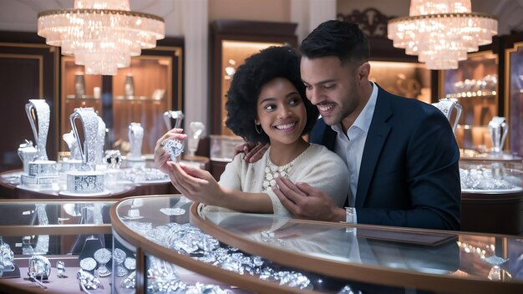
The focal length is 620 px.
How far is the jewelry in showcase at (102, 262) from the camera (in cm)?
216.2
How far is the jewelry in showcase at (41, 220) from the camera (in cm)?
215.4
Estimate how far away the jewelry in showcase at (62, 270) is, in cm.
220.9
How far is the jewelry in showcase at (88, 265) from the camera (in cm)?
216.6
